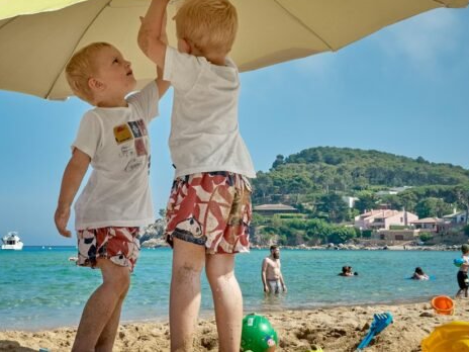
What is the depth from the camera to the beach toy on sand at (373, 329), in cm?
475.0
